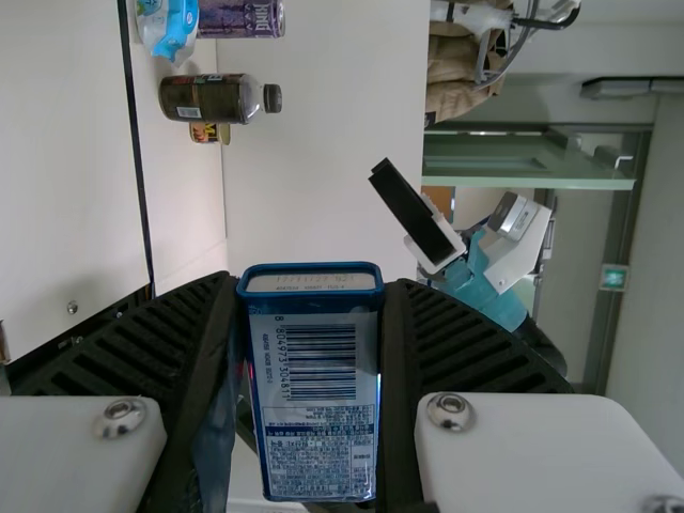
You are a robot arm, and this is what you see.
> Sliding the camera sideways to get the bottle at (x=217, y=98) out of the shot quickest, which way should it move, right or left?
right
> If this photo were printed as a transparency, would the white barcode label at (x=190, y=112) appear on the right or left when viewed face-down?
right
